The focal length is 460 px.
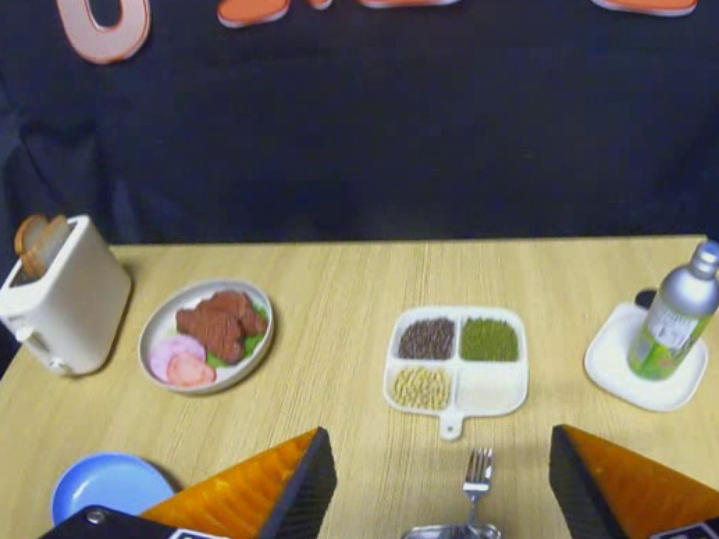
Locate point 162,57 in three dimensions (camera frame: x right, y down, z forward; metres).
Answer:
(-0.343, -0.387, 0.625)

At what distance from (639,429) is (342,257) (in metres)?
0.496

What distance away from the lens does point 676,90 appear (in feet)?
1.492

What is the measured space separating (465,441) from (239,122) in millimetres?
621

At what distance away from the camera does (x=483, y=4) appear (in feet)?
1.483

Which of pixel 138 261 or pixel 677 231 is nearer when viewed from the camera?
pixel 677 231

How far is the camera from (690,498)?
0.075 metres

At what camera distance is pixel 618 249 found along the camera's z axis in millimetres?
588

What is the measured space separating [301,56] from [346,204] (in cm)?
30.1

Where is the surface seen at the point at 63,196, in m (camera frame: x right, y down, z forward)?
(-0.737, -0.189, 0.932)

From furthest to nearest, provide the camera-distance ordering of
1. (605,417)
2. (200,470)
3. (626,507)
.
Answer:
(200,470)
(605,417)
(626,507)

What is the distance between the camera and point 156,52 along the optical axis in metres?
0.618

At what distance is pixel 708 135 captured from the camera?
1.591 feet

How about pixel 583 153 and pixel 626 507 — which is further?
pixel 583 153

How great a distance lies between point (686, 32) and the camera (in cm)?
38.7

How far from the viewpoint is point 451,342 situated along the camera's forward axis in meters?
0.505

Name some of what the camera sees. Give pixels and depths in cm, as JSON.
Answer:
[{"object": "blue plate", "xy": [107, 486], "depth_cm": 40.6}, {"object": "cream toaster", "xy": [66, 299], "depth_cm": 52.5}, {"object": "silver bottle", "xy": [677, 309], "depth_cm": 32.7}, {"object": "fork", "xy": [477, 470], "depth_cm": 36.7}, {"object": "white square dish", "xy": [622, 368], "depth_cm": 42.3}, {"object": "wooden table", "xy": [346, 403], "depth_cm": 47.9}]

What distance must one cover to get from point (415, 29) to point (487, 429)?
0.546 metres
